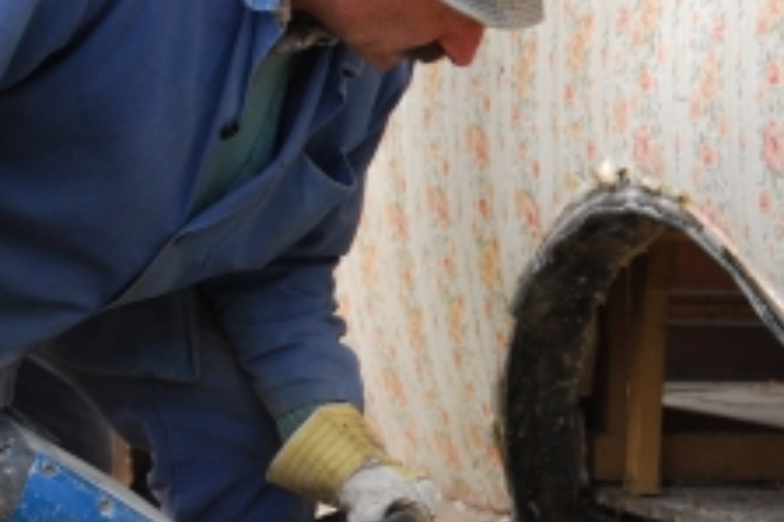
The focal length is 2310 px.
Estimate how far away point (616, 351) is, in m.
4.207
